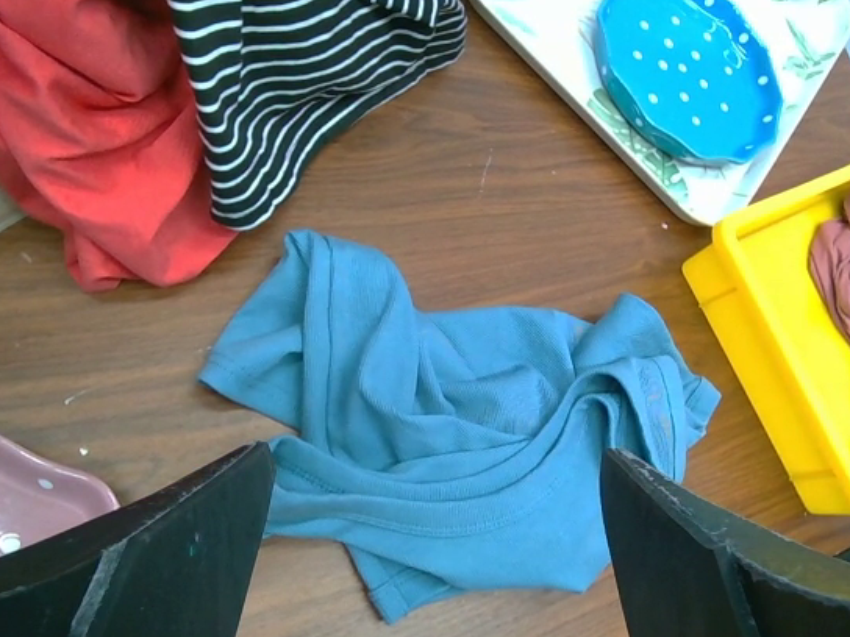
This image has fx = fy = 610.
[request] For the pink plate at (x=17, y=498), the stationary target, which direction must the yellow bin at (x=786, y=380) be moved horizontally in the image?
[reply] left
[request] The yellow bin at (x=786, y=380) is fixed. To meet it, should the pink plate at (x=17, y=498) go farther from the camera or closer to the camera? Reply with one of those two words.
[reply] farther
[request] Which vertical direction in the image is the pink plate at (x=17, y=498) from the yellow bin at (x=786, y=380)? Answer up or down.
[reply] down
